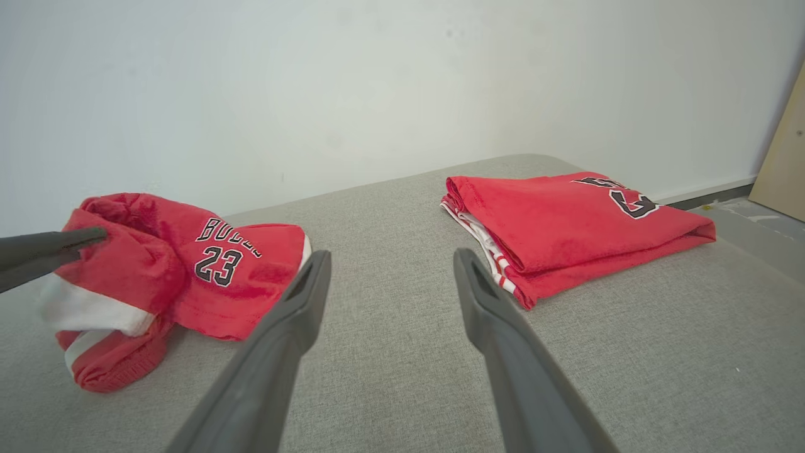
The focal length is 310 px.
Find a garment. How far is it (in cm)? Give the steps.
Location: (566, 228)
Endpoints: (480, 243), (715, 236)
Size in pixels = sqrt((715 - 480)^2 + (243 - 236)^2) = 235 px
Real size: about 21.4 cm
Distance from the camera = focal length * real size / size in pixels = 310 * 21.4 / 235 = 28.2 cm
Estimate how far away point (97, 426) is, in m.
0.21
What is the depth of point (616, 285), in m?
0.25
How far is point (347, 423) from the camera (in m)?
0.19
